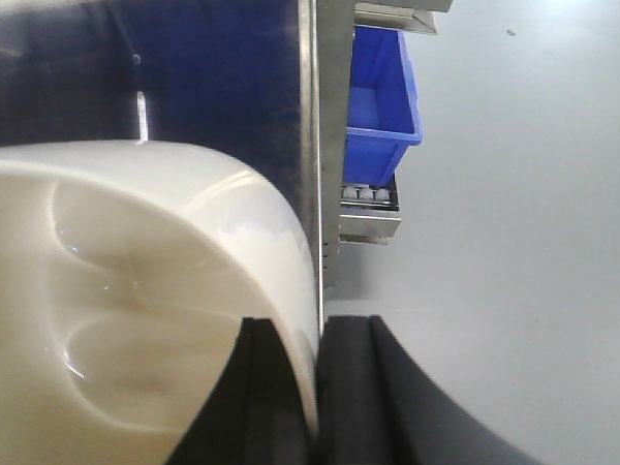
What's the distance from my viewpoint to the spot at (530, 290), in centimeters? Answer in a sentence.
Along the camera's viewing axis, the spot at (530, 290) is 131.0 cm out.
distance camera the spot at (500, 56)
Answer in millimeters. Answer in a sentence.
The distance from the camera to the spot at (500, 56) is 1905 mm.
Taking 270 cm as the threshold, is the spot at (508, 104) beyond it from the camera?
nope
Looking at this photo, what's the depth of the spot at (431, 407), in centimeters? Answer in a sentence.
The spot at (431, 407) sits 8.0 cm from the camera.
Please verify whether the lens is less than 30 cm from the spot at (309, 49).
nope
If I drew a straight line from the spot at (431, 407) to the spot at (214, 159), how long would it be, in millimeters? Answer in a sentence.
Measured in 3D, the distance from the spot at (431, 407) to the spot at (214, 159) is 86 mm.
